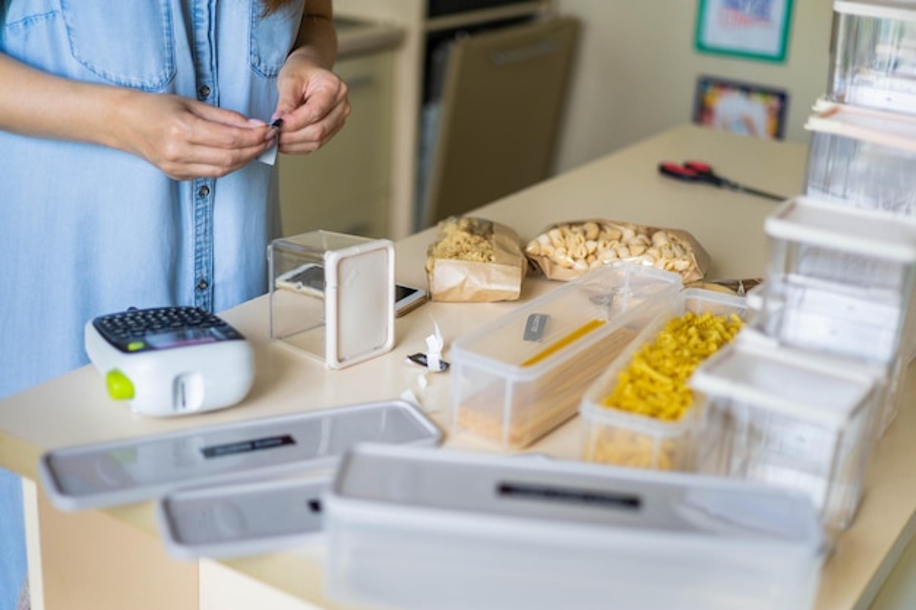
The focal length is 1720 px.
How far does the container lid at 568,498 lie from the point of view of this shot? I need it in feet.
roughly 3.5 ft
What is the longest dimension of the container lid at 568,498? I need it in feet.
roughly 1.0 ft
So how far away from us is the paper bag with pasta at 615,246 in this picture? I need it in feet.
roughly 5.1 ft
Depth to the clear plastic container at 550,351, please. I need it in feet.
roughly 4.3 ft
